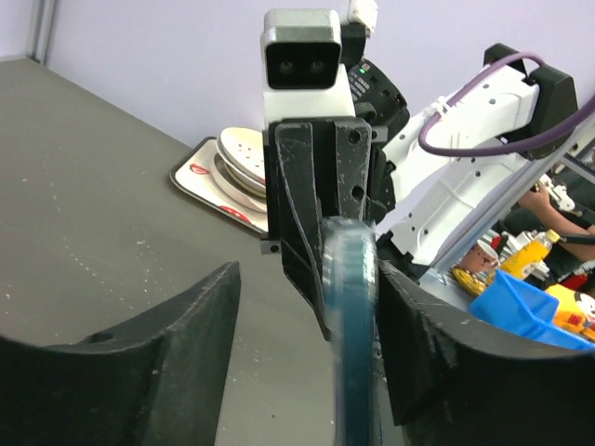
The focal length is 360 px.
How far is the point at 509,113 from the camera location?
1.221 feet

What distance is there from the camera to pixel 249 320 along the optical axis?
0.483 meters

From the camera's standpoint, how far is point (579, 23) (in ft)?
2.208

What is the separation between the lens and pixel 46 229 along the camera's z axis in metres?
0.425

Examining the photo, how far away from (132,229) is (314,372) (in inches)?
12.26

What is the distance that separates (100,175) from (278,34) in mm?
465

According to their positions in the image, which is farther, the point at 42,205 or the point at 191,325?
the point at 42,205

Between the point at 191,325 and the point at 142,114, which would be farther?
the point at 142,114

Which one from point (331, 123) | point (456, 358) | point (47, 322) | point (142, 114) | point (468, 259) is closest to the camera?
point (456, 358)

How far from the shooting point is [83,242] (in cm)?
43.8

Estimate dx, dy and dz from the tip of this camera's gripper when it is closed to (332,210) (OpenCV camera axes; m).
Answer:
(0.017, -0.027, 0.071)

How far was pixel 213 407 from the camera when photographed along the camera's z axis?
10.7 centimetres

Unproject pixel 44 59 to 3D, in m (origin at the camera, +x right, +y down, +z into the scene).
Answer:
(-0.539, -0.342, 0.750)

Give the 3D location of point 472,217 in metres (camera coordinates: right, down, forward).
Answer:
(0.407, -0.014, 0.863)

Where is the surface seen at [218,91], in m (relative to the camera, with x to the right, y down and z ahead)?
(-0.177, -0.281, 0.770)

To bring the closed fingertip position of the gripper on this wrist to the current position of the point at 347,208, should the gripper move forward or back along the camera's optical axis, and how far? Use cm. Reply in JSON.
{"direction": "forward", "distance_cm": 6.3}

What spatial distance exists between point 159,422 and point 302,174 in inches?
6.28

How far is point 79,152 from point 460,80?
71.4 cm

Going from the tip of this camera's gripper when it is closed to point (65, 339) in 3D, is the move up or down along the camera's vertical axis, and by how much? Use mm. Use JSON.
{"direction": "down", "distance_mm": 92}

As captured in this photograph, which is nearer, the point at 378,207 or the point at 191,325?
the point at 191,325

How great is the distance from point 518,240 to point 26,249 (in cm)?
147.7

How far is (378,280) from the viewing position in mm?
133

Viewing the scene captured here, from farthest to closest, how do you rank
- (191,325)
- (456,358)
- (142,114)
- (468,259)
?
(468,259) → (142,114) → (191,325) → (456,358)

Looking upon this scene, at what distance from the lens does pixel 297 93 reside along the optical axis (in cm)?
22.6

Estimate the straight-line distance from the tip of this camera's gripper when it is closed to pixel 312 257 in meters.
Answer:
0.055

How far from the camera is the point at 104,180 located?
542 mm

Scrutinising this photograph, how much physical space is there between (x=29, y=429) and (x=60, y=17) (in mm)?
919
